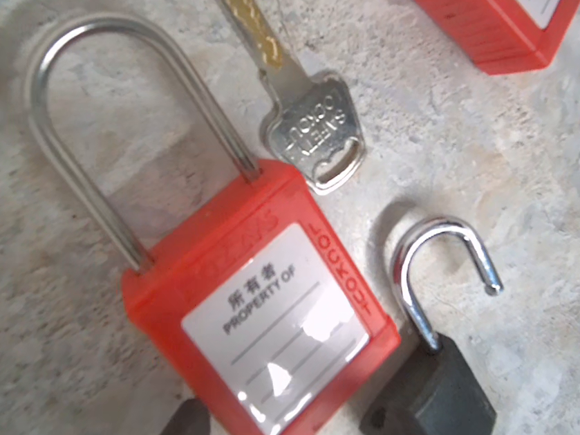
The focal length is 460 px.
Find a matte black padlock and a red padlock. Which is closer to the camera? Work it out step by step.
Matte black padlock: at (434, 386), depth ≈ 11.5 cm
Red padlock: at (249, 297), depth ≈ 8.6 cm
Compare the depths: 8.6 < 11.5
Closer: red padlock
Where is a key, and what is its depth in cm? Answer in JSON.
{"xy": [310, 131], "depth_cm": 10.9}
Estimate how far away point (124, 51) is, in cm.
9.4
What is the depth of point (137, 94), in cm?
9.6
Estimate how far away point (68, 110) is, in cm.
9.1
